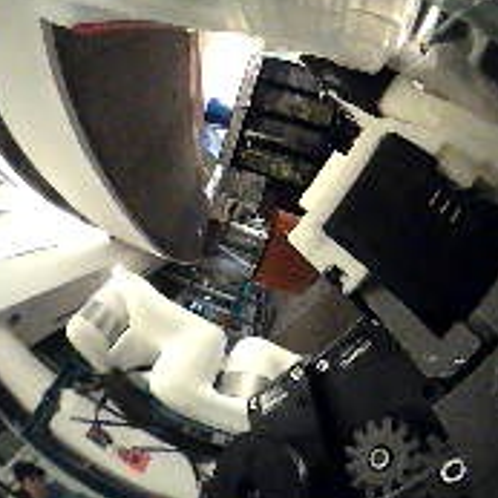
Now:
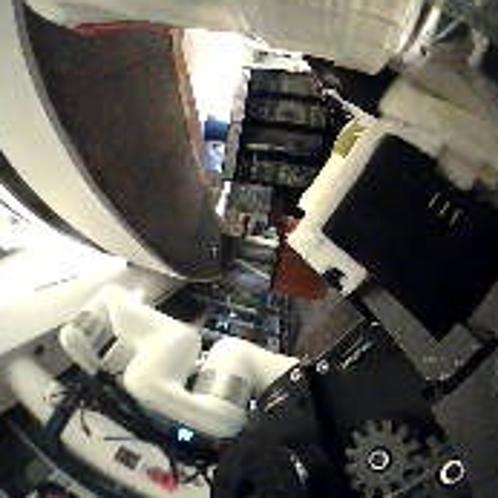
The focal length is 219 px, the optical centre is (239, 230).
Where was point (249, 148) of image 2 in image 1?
[248, 135]
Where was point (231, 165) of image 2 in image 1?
[229, 151]
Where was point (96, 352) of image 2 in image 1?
[108, 346]
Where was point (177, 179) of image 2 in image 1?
[172, 158]
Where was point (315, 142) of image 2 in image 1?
[316, 139]
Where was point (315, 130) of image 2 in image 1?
[317, 127]
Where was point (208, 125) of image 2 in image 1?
[211, 107]
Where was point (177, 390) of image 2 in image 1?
[204, 391]
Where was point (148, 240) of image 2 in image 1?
[138, 218]
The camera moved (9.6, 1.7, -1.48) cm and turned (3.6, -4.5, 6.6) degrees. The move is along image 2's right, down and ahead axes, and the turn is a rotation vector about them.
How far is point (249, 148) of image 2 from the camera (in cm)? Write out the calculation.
Same point in image 1: (248, 135)
Lens distortion: too large to triangulate
Estimated depth: about 340.4 cm
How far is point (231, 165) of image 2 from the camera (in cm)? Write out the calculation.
Same point in image 1: (229, 151)
Lens distortion: small
Without the rotation = (229, 151) rotated by (-3.6, 4.5, -6.6) degrees = (238, 167)
Parallax in x = 238 - 231 = 7 px, too small to triangulate
Estimated depth: about 338.7 cm
